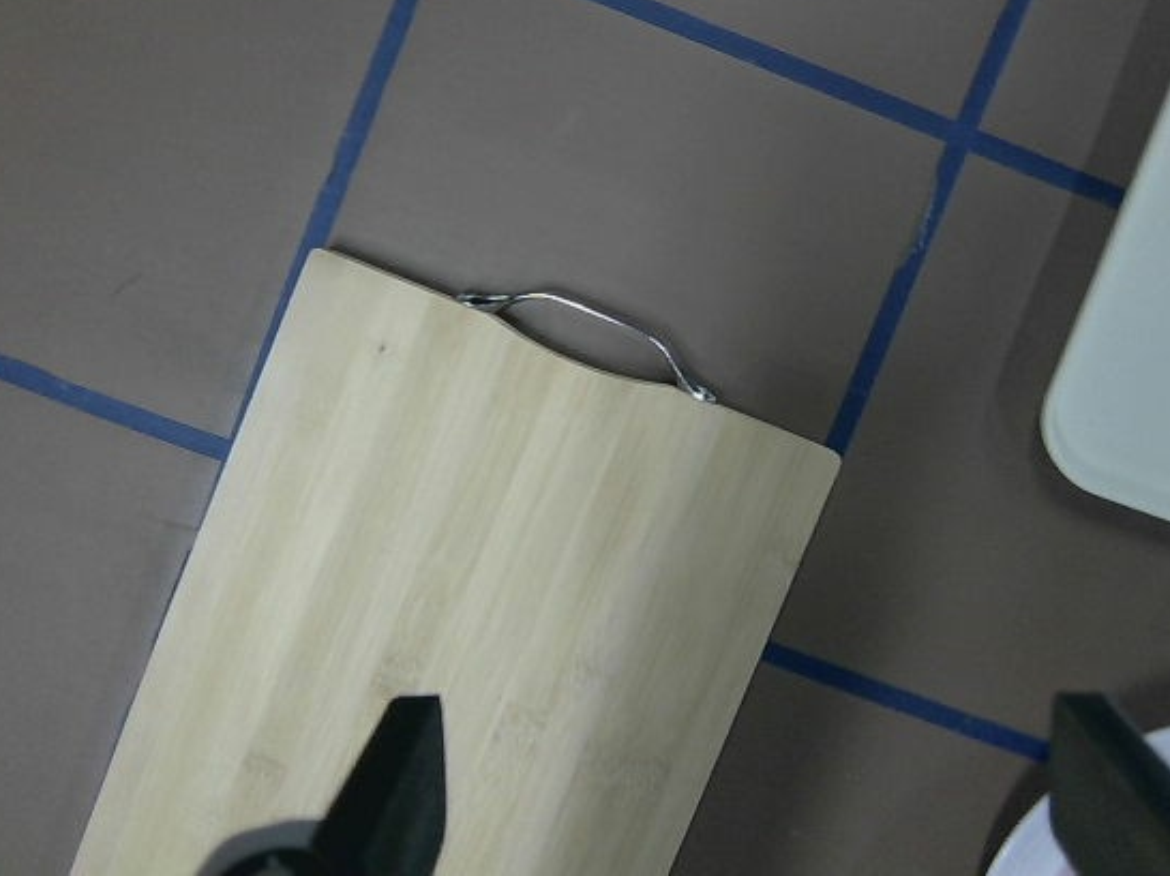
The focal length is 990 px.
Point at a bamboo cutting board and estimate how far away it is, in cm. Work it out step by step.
Position in the image: (500, 527)
Endpoints: (191, 558), (713, 765)
Apparent span = sqrt((713 - 191)^2 + (765 - 558)^2) = 562 px
Real span ≈ 24.0 cm
Distance = focal length * real span / apparent span = 990 * 24.0 / 562 = 42.3 cm
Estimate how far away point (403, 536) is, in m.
0.42
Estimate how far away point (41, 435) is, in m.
0.43
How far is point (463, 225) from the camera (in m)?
0.43
